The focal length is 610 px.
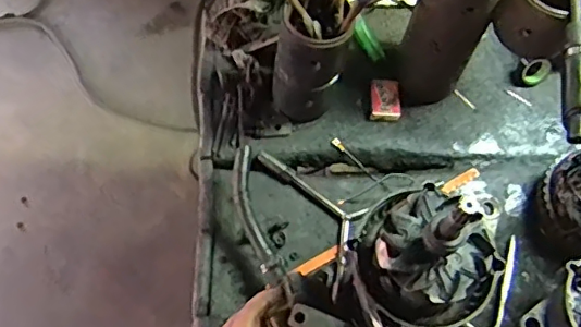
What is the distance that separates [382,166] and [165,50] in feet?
4.139

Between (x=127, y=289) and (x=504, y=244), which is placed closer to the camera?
(x=504, y=244)

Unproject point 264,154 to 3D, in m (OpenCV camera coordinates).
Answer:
(-0.031, -0.012, 0.765)

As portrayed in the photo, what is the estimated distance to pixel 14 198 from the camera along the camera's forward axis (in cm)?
169.4

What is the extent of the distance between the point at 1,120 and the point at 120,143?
36.4cm

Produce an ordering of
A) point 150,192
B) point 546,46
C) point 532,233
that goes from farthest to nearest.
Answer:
point 150,192 → point 532,233 → point 546,46

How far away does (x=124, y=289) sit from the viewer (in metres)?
1.566

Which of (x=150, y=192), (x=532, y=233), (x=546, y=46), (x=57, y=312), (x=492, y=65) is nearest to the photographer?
(x=546, y=46)

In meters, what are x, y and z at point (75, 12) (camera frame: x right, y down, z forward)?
(-0.684, -0.482, 1.966)

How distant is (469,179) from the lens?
784 millimetres

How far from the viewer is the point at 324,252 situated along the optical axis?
2.414 ft

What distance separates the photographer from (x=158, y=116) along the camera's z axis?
1.787 m

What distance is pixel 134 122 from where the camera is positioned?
1788 millimetres

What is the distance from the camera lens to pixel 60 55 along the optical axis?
1912 millimetres

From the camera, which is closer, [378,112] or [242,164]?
[242,164]

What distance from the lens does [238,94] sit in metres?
0.800

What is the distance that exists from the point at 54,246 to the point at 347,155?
110.1 cm

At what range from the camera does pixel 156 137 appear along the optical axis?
1.751 metres

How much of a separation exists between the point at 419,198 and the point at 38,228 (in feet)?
4.464

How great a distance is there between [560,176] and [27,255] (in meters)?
1.356

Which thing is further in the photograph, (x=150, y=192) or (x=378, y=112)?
(x=150, y=192)

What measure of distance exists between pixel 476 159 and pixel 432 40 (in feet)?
0.597

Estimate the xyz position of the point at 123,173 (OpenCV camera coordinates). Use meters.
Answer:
(-0.460, 0.027, 1.719)
